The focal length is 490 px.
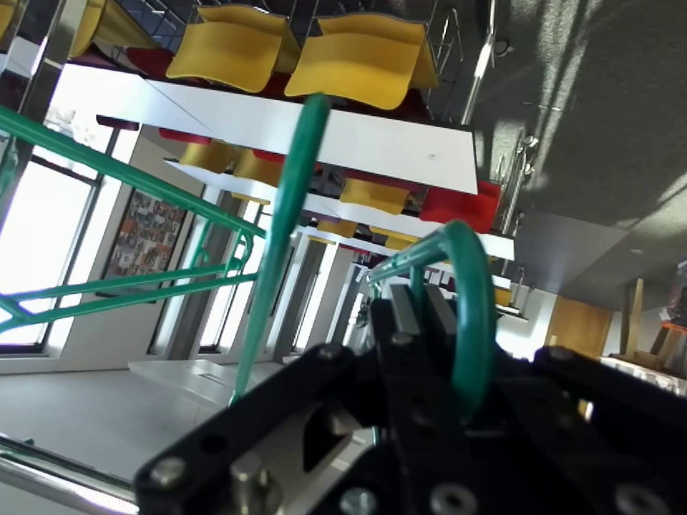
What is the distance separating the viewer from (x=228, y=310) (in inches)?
276.66

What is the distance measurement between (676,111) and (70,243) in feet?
15.80

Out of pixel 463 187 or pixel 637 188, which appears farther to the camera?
pixel 637 188

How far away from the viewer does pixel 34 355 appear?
14.402 ft

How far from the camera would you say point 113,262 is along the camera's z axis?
4.87m

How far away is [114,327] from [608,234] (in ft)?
17.23

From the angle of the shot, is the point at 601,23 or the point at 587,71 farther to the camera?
the point at 587,71

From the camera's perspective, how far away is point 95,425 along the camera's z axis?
3.88 metres

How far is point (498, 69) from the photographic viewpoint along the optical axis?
2.72 m

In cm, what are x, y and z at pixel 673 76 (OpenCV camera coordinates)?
(153.5, -84.8, 238.0)

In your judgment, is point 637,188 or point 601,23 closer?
point 601,23

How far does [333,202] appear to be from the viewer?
3887mm

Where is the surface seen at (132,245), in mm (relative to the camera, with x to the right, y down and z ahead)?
(-2234, -126, 5071)

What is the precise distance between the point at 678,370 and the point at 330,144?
636.9 cm

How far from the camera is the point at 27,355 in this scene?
14.200 feet

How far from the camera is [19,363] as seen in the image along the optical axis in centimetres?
421.3

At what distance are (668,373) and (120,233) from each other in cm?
701.7

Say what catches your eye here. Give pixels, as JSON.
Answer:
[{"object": "green coat hanger", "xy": [474, 307]}]
